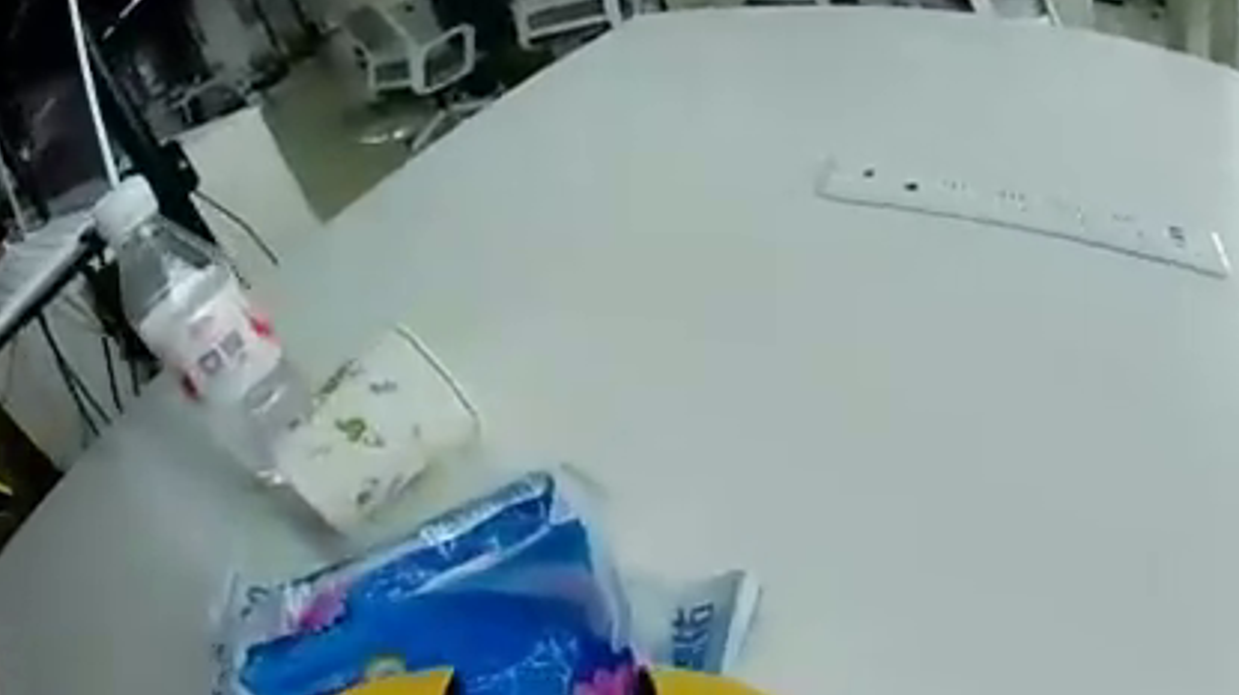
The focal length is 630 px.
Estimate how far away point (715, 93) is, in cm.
53.5
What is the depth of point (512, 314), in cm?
36.3
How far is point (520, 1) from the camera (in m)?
2.473
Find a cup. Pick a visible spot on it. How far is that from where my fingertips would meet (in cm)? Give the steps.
Where the fingertips would meet: at (580, 649), depth ≈ 12.8 cm
Cup: at (392, 416), depth ≈ 25.2 cm
Forward = object depth - fingertip depth = 25.2 - 12.8 = 12.4 cm
Right of the fingertips ≈ -6.6 cm
Down from the fingertips ≈ -4.6 cm
Total distance = sqrt(forward^2 + right^2 + down^2) = sqrt(12.4^2 + (-6.6)^2 + (-4.6)^2) = 14.8 cm
